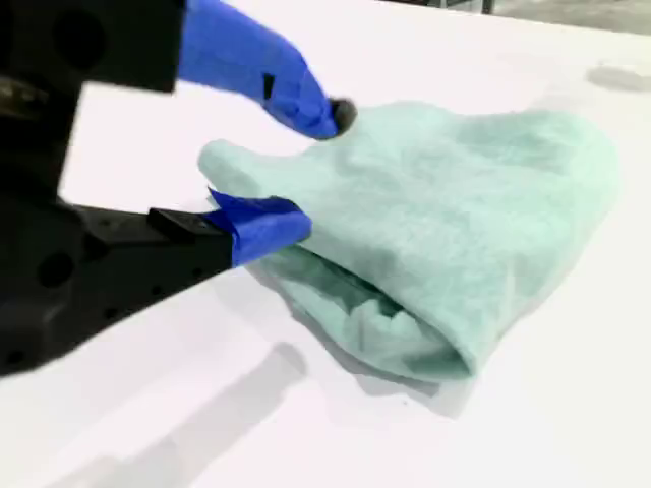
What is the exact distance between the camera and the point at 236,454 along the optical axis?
0.126 m

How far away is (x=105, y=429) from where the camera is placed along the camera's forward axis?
0.442 ft

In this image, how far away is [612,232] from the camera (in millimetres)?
202

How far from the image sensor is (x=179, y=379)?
14.7 centimetres

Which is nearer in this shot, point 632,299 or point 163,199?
point 632,299

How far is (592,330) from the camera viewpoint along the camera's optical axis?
157mm

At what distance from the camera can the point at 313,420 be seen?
0.437ft

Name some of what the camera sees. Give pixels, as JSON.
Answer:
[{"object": "tshirt", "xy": [458, 223]}]

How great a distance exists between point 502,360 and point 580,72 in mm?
339

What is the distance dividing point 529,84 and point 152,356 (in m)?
0.348

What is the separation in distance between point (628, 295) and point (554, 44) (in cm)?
38.8

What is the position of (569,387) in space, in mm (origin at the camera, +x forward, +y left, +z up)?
(140, -69, -53)

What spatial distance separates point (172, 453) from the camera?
127mm

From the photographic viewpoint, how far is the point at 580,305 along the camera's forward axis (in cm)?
16.7

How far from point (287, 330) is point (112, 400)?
5.9cm

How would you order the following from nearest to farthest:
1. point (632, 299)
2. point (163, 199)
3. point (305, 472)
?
point (305, 472)
point (632, 299)
point (163, 199)

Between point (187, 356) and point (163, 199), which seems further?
point (163, 199)

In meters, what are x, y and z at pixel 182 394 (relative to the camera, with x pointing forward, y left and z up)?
(0.142, 0.053, -0.056)
